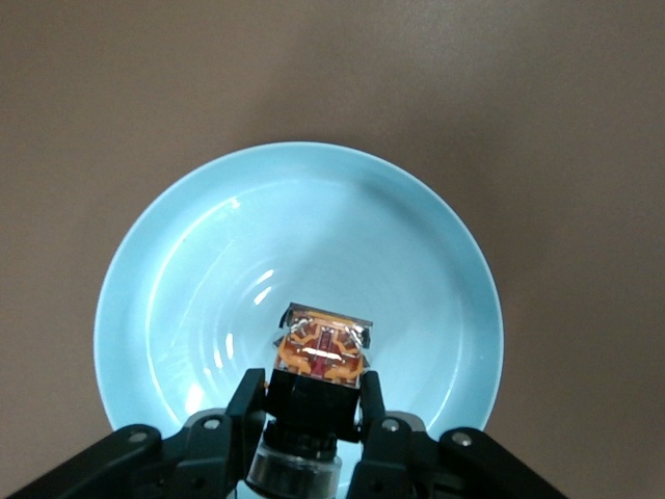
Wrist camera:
**Question:** is the camera less than 30 cm away from pixel x=527, y=303
Write 1 for yes and 0 for no.
**Answer:** 1

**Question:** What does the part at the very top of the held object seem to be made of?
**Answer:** It looks like clear plastic.

**Question:** How far away does pixel x=490, y=243 sit from the point where this was shot?
**Answer:** 20.3 cm.

**Question:** Depth of the blue plate near x=197, y=281 from the viewer?
**Answer:** 19.1 cm.

**Question:** Which is the closer of the two, pixel x=244, y=217 or pixel x=314, y=405?
**Answer:** Pixel x=314, y=405.

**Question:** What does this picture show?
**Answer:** A black gripper holds a small object with a clear, orange-tinted top over a round light blue dish on a plain brown surface.

